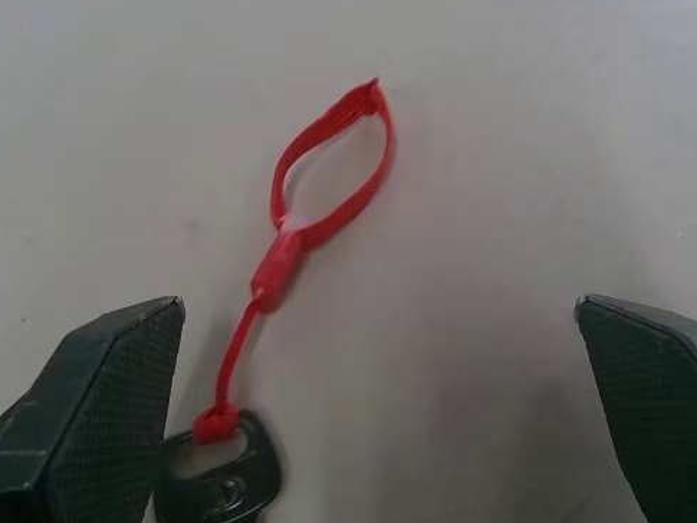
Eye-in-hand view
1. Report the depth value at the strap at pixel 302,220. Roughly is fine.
Around 130 mm.
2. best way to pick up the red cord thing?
pinch it at the thicker sleeve
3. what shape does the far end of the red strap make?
teardrop-like loop
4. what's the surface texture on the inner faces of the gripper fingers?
fine grid-like texture
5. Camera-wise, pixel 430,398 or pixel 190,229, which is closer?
Pixel 430,398.
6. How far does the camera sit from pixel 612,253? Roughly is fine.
Around 116 mm.
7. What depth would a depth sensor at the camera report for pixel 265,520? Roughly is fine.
Around 96 mm.
